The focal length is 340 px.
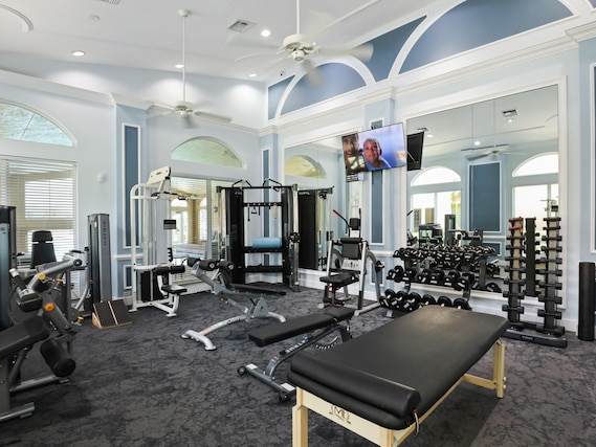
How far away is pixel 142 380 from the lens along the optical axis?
2.76 meters

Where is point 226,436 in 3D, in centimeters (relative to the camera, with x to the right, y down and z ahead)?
(-42, 125, 201)

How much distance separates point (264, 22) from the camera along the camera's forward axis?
4731 mm

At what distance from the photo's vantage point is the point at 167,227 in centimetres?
528

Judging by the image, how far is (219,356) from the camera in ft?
10.5

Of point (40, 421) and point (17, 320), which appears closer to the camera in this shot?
point (40, 421)

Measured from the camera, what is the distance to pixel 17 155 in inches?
179

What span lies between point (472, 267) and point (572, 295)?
1.10 metres

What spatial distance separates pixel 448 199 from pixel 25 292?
536cm

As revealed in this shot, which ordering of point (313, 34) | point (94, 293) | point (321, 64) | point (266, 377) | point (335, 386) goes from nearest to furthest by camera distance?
point (335, 386)
point (266, 377)
point (313, 34)
point (94, 293)
point (321, 64)

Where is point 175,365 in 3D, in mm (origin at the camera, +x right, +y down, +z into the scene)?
(-1078, 1259, 3026)

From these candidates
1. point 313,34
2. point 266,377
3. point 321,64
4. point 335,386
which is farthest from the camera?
point 321,64

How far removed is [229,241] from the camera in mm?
6237

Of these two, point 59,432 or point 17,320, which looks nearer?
point 59,432

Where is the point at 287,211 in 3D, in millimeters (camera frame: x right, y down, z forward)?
(-186, -213, 6257)

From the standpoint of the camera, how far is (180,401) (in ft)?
7.94

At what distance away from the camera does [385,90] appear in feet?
16.4

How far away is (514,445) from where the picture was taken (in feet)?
6.07

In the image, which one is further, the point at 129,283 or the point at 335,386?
the point at 129,283

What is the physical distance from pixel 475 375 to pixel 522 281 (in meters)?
1.51

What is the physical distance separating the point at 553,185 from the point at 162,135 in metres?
5.84

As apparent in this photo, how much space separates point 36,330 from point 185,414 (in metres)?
1.10

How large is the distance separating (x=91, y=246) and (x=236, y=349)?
9.27 ft
